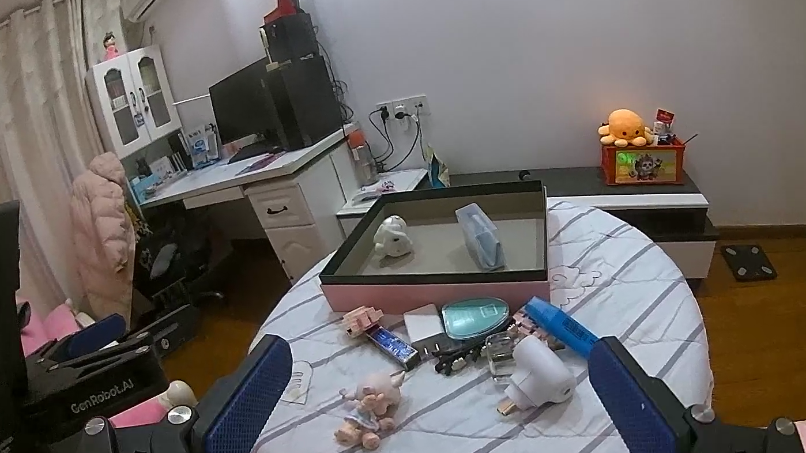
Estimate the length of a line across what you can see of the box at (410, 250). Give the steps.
Real size ≈ 29.8 cm
Endpoints: (335, 253), (546, 245)
Size in the image = √((546 − 335)² + (253 − 245)²) = 211 px
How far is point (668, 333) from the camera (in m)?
0.30
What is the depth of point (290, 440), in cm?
29.1
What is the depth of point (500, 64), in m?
1.32
